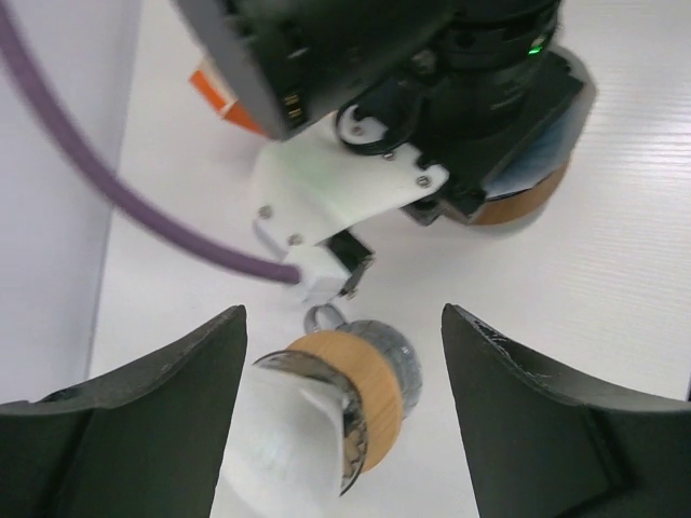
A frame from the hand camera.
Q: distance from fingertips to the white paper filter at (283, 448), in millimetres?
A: Roughly 204 mm.
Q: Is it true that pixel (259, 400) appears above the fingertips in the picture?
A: No.
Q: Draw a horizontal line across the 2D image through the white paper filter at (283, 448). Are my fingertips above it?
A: Yes.
